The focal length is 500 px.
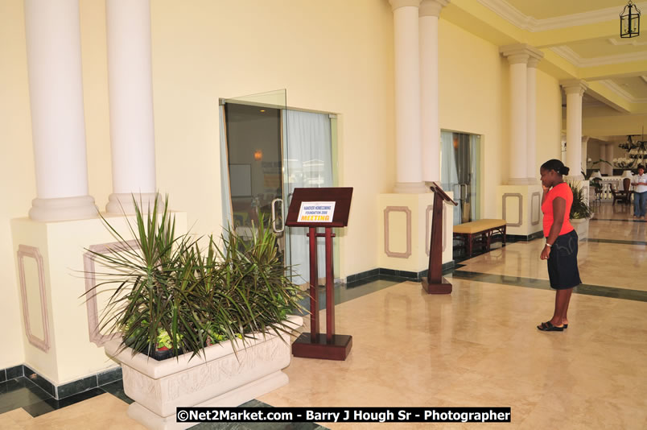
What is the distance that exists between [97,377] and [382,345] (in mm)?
2220

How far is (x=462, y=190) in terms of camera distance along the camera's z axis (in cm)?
996

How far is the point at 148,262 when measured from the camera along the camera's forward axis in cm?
295

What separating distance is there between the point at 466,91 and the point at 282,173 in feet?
18.5

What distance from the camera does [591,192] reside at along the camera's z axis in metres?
21.0

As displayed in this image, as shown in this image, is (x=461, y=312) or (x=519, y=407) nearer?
(x=519, y=407)

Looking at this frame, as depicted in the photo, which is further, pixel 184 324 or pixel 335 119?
pixel 335 119

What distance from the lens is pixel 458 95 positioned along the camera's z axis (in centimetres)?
912

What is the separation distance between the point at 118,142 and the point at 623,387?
400 centimetres

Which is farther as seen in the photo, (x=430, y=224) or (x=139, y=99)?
(x=430, y=224)

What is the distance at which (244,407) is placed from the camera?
126 inches

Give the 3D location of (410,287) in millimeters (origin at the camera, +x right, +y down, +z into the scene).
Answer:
(1112, 936, 6480)

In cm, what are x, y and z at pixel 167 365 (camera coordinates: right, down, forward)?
(-88, 85, 285)

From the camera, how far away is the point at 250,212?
16.6 ft

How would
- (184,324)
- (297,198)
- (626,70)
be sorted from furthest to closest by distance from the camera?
1. (626,70)
2. (297,198)
3. (184,324)

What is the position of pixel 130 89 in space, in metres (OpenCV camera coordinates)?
(-1.48, -0.96, 3.87)

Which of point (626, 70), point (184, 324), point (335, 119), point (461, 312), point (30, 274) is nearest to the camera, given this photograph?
point (184, 324)

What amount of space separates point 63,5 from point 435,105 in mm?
5299

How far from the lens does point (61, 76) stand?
3.51m

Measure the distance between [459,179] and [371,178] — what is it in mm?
3276

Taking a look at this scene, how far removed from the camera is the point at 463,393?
3311 mm

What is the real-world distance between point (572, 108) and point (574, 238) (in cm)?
1180

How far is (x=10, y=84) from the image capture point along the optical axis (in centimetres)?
367
